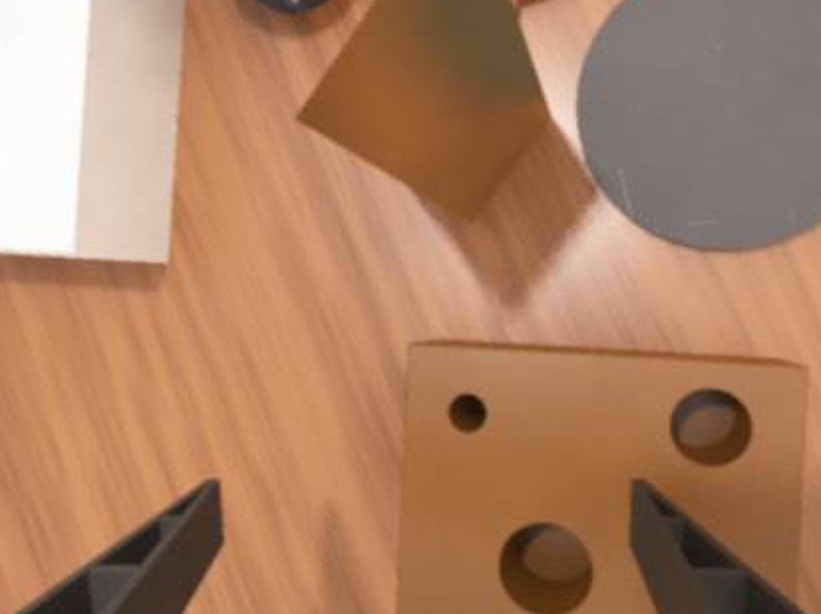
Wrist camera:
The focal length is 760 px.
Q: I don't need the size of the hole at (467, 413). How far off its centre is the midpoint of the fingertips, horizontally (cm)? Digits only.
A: 2.1
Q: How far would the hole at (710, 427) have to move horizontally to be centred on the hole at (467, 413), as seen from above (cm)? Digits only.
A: 6.0
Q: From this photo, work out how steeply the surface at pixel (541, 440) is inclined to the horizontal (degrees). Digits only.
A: 0
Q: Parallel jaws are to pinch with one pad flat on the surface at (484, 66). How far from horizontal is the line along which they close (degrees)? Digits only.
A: 0
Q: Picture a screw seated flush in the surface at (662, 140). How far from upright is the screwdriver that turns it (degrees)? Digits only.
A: 0
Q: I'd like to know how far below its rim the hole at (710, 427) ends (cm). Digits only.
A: 2.9
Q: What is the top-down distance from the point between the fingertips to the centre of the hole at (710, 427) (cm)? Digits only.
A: 6.9
